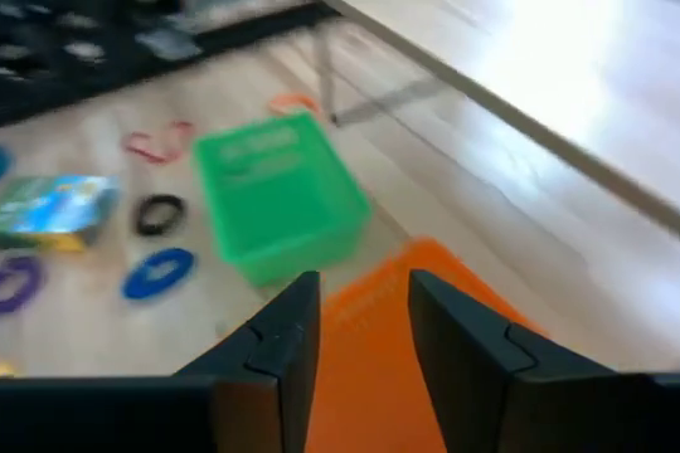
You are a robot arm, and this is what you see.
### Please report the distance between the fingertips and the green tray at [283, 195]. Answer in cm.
29.6

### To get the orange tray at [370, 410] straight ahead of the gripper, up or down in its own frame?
down

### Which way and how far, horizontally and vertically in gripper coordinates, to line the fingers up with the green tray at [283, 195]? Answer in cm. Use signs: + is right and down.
[-5.9, 5.8]

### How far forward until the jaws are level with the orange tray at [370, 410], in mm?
102

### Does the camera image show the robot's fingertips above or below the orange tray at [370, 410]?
above

